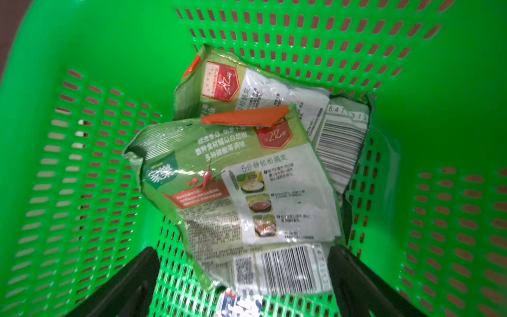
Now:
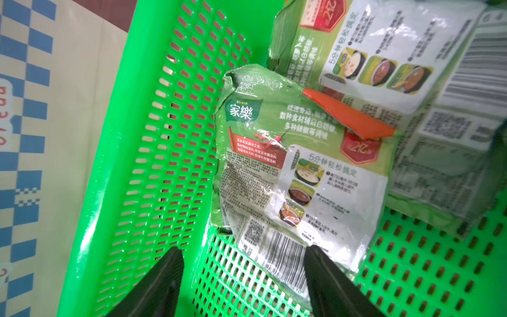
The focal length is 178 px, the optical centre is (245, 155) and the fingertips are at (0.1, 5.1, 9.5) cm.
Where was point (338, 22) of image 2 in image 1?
[234, 95]
